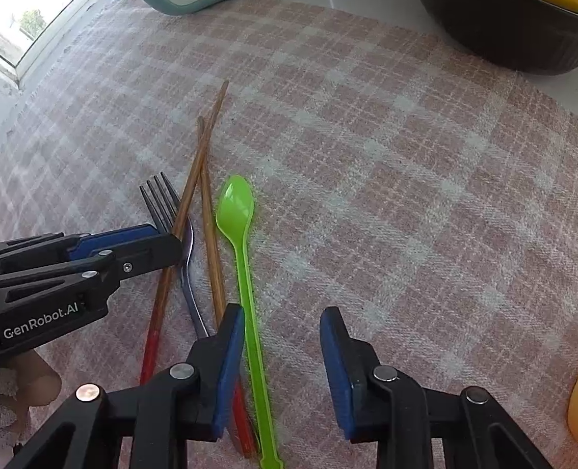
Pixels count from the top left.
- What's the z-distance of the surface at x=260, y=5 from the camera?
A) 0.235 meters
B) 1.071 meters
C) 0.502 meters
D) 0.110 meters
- A)
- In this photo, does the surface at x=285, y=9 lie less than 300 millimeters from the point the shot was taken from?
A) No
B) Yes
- B)
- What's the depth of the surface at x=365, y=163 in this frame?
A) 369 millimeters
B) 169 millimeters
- B)
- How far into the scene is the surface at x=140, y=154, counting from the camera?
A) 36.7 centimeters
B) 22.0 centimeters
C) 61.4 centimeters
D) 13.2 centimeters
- B)
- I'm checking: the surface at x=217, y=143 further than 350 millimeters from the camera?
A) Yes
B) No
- B)
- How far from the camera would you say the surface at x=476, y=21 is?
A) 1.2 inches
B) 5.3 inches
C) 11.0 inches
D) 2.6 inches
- B)
